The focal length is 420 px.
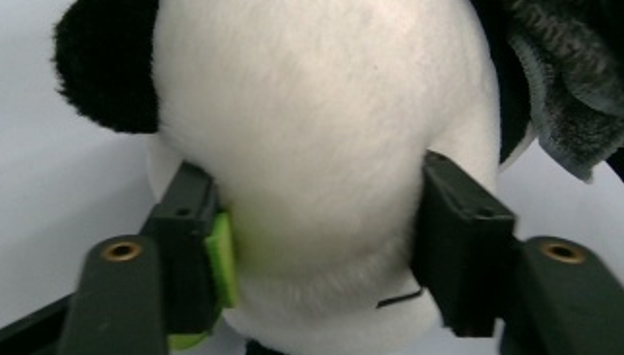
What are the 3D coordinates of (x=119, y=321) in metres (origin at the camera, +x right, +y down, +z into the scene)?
(-0.024, 0.018, 0.052)

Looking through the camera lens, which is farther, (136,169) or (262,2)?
(136,169)

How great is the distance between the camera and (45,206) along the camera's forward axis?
14.5cm

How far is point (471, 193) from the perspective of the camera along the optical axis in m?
0.079

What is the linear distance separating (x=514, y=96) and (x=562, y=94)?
1.7 centimetres

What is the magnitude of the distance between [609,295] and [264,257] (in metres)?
0.058

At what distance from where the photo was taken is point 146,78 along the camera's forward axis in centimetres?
8.7

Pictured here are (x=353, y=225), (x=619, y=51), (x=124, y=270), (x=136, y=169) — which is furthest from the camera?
(x=136, y=169)

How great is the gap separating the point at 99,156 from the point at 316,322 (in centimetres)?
11.8

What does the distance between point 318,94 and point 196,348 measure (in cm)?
11.3

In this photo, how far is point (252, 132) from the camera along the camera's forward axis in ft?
0.303

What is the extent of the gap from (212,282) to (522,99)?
14.4cm

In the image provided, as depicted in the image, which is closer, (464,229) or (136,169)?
(464,229)

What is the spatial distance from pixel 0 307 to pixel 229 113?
0.102 meters

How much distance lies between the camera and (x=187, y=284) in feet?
0.245

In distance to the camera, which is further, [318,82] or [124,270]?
[318,82]

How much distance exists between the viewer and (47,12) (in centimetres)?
17.8

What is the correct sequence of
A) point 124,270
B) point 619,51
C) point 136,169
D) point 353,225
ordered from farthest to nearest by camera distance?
point 136,169, point 619,51, point 353,225, point 124,270

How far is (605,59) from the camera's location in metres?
0.147

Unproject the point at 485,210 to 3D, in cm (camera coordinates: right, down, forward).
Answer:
(2.9, 0.5, 7.4)

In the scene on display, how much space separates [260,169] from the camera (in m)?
0.084

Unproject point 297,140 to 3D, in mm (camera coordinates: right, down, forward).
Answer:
(-3, -8, 93)

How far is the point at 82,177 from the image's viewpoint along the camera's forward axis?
0.157 m
